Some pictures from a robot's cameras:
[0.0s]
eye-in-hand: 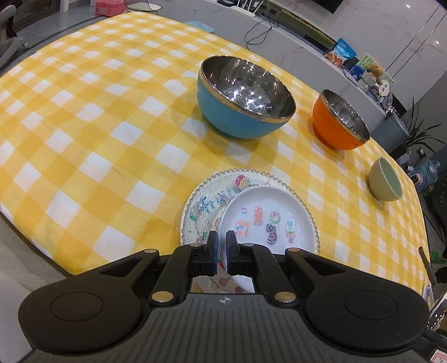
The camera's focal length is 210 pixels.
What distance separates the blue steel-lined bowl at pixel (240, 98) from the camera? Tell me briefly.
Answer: The depth is 27 cm.
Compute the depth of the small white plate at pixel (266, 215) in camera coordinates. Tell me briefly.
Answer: Its depth is about 19 cm.
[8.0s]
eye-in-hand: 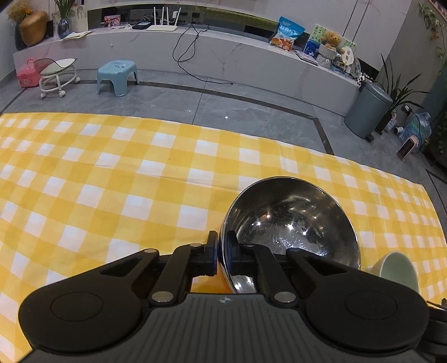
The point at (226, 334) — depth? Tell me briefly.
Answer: That's 5 cm.
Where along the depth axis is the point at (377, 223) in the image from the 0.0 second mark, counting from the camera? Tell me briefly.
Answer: 32 cm.
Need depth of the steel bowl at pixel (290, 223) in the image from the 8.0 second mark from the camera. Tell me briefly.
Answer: Roughly 18 cm from the viewpoint.
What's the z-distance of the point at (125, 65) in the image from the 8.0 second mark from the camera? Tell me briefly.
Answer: About 97 cm.
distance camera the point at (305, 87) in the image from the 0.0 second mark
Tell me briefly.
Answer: Maybe 47 cm.
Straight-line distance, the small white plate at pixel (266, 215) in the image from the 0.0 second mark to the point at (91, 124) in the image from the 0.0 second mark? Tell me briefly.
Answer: About 22 cm apart.
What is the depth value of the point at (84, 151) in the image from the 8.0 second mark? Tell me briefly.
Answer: 24 cm.
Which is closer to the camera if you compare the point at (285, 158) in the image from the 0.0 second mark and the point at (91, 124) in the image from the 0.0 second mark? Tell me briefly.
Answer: The point at (91, 124) in the image from the 0.0 second mark is closest.
